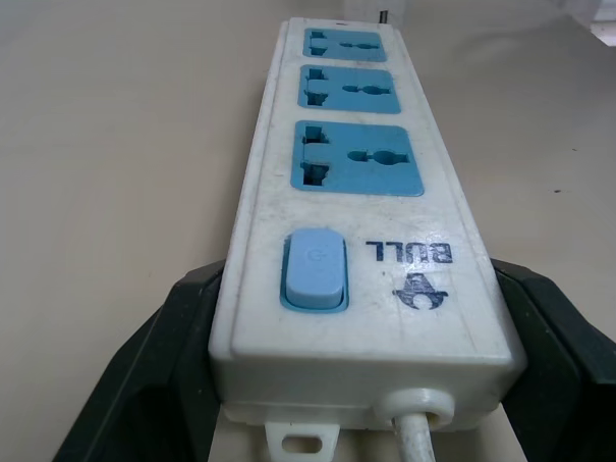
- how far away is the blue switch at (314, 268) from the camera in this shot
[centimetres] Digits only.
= 7.6
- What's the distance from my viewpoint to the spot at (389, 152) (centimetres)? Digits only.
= 10.9
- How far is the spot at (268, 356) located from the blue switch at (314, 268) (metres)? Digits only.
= 0.018
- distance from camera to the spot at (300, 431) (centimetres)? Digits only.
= 8.2
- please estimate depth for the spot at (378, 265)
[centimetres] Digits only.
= 8.1
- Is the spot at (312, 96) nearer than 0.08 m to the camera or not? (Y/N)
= N
